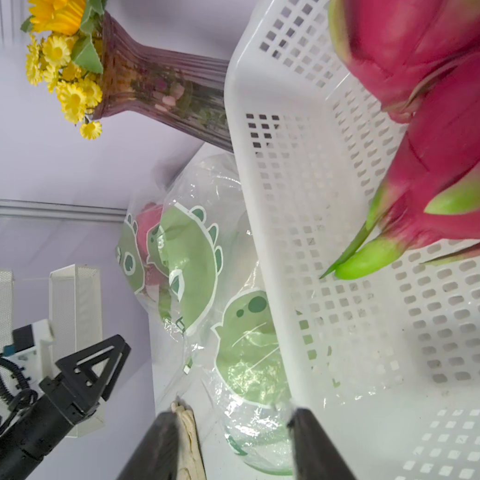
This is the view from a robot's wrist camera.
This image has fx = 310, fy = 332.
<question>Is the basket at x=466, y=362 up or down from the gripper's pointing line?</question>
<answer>Down.</answer>
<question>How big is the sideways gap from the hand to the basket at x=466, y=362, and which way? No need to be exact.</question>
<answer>Right by 0.17 metres.</answer>
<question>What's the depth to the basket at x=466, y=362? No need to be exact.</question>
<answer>~0.22 metres.</answer>
